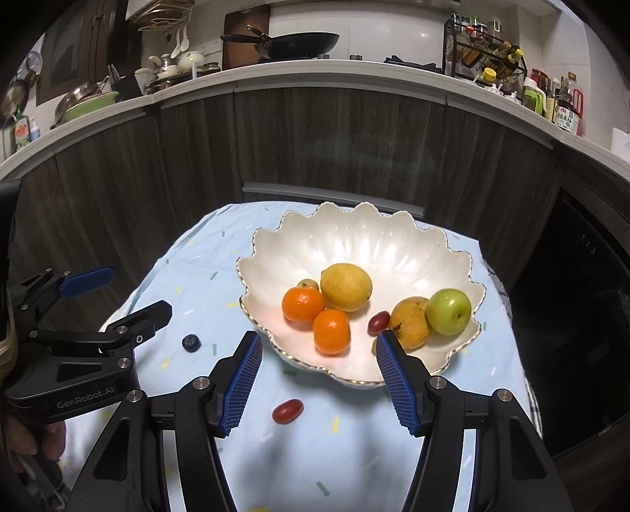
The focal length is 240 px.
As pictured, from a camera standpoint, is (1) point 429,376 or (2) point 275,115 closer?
(1) point 429,376

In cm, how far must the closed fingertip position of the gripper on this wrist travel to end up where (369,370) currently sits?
11.8

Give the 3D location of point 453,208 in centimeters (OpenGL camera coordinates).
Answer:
(38.6, 18.0, -60.2)

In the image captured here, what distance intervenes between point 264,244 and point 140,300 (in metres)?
0.202

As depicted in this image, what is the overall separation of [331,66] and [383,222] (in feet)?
1.407

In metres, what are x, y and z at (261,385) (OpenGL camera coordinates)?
(-0.056, -0.112, -0.216)

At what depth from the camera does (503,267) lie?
0.655m

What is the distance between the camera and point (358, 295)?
25.3 cm

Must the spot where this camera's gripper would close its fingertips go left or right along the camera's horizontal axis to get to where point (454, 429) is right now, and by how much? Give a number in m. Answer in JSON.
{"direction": "right", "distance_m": 0.039}

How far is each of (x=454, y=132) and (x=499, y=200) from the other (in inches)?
9.27

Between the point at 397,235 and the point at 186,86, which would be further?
the point at 186,86

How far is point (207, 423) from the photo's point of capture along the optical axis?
5.9 cm

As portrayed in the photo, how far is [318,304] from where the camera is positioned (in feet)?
0.808

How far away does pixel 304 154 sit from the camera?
2.064ft

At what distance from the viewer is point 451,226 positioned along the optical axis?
63.9 cm

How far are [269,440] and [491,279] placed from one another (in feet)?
1.291

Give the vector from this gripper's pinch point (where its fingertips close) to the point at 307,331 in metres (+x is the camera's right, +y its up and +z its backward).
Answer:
(-0.013, -0.029, -0.131)

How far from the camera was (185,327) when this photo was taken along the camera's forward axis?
25.8cm

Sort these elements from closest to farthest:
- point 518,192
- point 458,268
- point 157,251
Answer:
point 458,268 < point 518,192 < point 157,251

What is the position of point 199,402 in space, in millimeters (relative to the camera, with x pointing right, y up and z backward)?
(-39, -43, -64)

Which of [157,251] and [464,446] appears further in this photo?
[157,251]

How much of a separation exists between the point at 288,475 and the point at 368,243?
0.317m

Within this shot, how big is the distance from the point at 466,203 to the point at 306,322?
59.0cm

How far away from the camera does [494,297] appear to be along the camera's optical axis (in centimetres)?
29.4

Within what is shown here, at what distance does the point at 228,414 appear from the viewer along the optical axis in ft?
0.219

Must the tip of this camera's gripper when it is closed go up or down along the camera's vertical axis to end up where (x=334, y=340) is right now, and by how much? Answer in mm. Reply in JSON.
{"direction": "down", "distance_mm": 27}

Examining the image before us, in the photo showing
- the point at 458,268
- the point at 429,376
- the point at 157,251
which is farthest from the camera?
the point at 157,251
